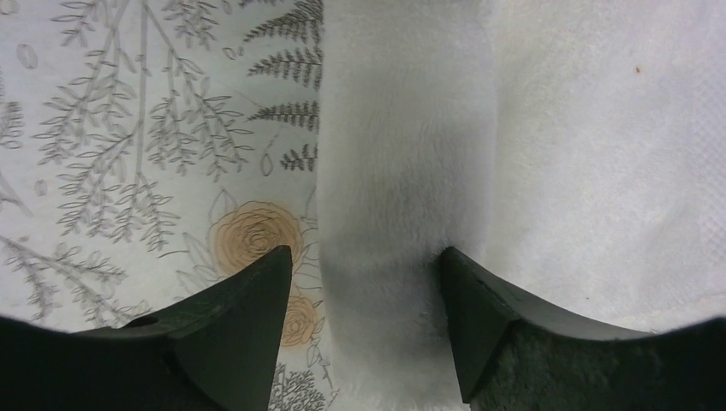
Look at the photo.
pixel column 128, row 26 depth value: 136 millimetres.
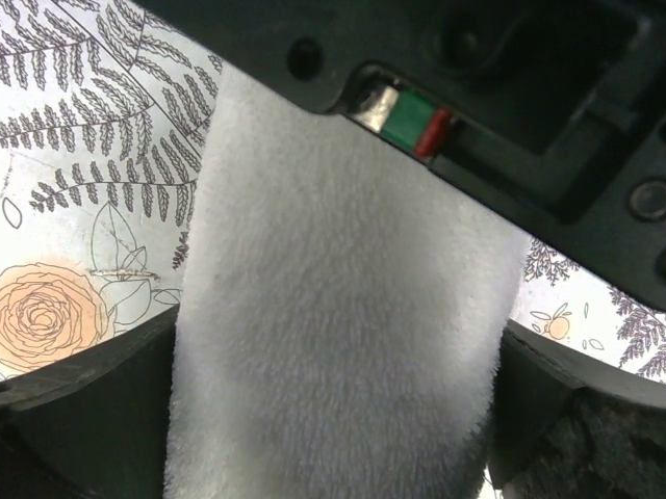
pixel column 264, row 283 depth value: 88 millimetres.
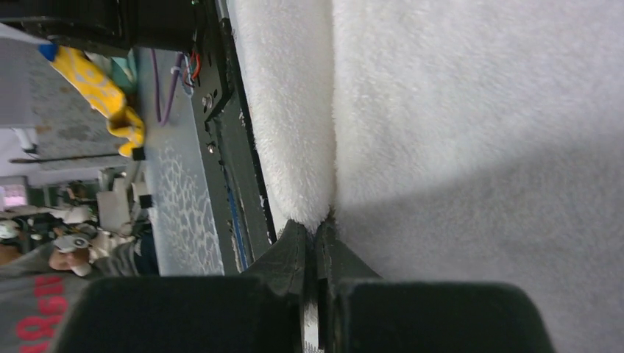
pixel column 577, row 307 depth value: 93 millimetres.
